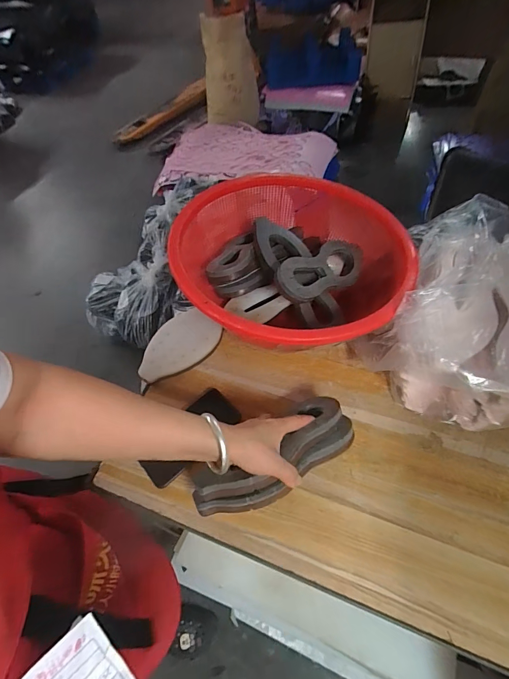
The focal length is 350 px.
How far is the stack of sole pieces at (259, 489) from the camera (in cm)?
45.2
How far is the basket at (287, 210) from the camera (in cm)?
61.3
